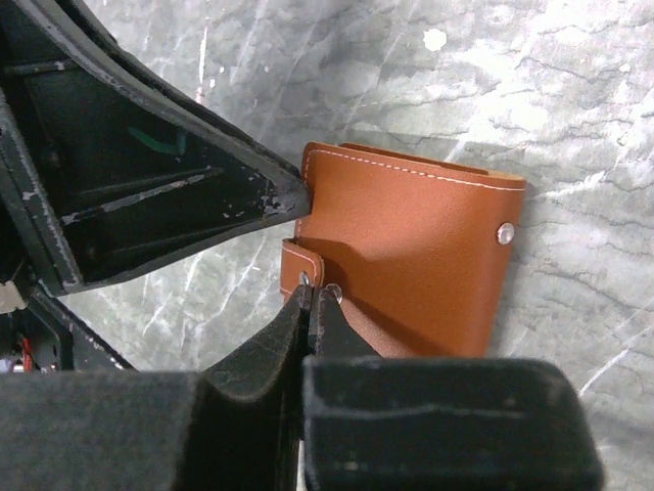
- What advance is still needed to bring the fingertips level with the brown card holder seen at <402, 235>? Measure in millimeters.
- 11 millimeters ahead.
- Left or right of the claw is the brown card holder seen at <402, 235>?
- The answer is right.
